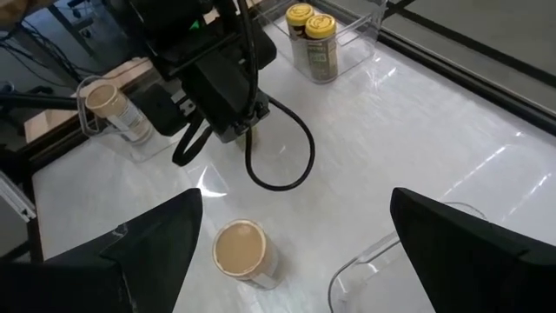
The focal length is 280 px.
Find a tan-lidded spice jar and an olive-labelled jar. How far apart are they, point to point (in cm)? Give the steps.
Tan-lidded spice jar: pixel (244, 249), depth ≈ 29.3 cm
Olive-labelled jar: pixel (319, 25), depth ≈ 45.1 cm
Offset across the image ≈ 32.3 cm
Depth offset = 45.1 - 29.3 = 15.8 cm
Distance = √(offset across the image² + depth offset²) = √(32.3² + 15.8²) = 36.0 cm
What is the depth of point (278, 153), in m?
0.477
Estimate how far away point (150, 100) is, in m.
0.339
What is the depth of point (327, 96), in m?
0.520
